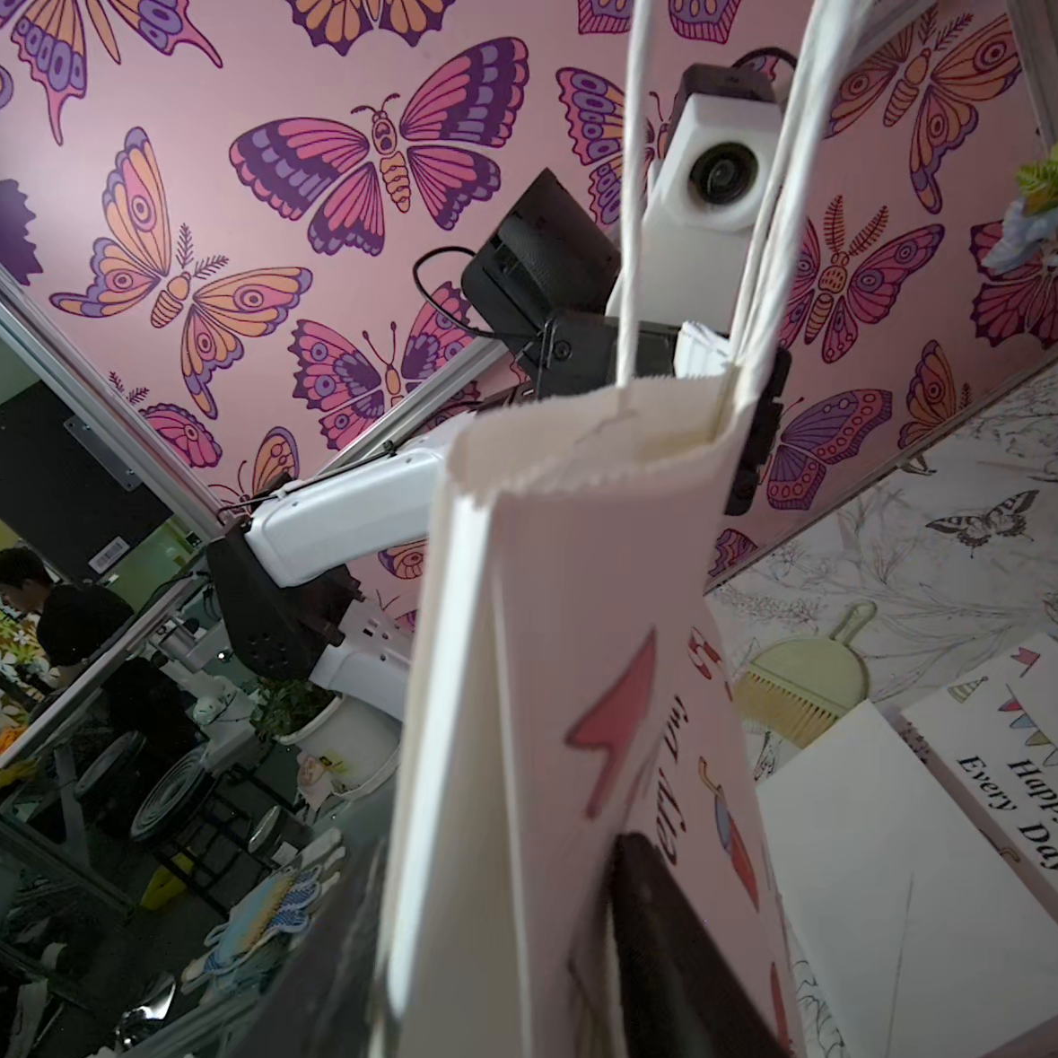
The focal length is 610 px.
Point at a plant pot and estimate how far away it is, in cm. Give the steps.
Pixel: (351, 738)
Edge pixels: (317, 716), (382, 768)
Span in pixels = √((382 − 317)² + (768 − 716)²) = 83 px
Real span ≈ 12.9 cm
Depth = focal length × real span / span in pixels = 610 × 12.9 / 83 = 94.8 cm
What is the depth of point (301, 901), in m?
0.787
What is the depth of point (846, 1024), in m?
0.385
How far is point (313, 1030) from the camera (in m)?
0.060
